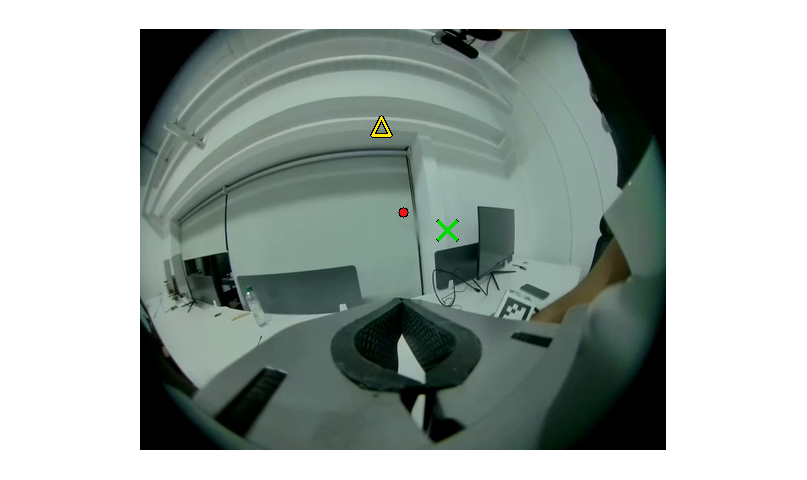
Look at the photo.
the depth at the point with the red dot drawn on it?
roughly 0.903m
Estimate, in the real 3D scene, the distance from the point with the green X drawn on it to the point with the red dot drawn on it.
roughly 0.339m
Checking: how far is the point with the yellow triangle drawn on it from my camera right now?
roughly 0.635m
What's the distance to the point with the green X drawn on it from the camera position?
roughly 0.761m
